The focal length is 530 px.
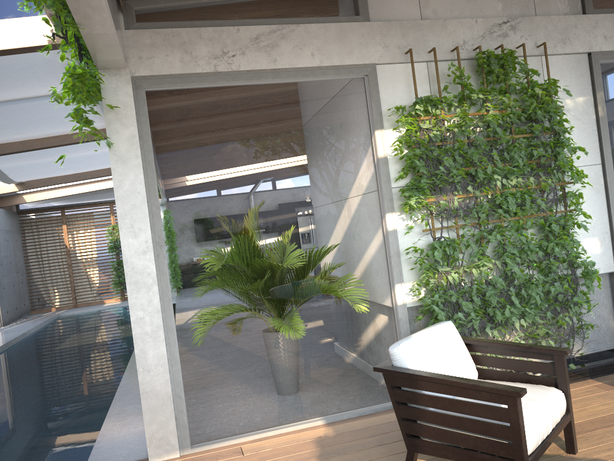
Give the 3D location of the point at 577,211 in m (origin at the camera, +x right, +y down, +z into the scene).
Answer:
(2.22, -0.15, 4.36)

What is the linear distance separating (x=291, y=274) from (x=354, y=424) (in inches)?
46.5

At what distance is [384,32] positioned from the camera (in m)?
4.13

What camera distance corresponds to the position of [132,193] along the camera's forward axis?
365 centimetres

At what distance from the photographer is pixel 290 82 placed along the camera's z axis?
400cm

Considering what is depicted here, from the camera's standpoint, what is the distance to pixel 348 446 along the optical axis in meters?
3.48

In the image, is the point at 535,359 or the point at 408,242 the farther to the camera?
the point at 535,359

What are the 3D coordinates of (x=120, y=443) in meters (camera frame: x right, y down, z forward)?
(-1.47, 1.67, 4.17)

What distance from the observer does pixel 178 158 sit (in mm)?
3791

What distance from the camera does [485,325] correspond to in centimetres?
415

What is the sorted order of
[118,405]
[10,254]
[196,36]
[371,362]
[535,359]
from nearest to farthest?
[196,36]
[371,362]
[535,359]
[118,405]
[10,254]

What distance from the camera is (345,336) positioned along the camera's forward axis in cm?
405

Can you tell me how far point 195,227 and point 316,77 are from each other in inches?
56.7

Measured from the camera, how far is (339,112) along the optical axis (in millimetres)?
4085

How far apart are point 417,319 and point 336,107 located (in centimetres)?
173

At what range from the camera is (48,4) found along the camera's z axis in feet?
9.01

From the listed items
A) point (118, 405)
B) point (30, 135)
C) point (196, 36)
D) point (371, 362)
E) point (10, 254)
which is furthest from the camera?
point (10, 254)

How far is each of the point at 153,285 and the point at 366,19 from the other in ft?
8.39

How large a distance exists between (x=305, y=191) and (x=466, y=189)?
1.26 metres

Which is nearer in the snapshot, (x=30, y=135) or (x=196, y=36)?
(x=196, y=36)

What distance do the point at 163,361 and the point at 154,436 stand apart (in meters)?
0.51

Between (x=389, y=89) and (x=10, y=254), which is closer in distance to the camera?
(x=389, y=89)

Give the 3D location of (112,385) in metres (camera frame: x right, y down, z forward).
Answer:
(-2.30, 1.83, 6.27)
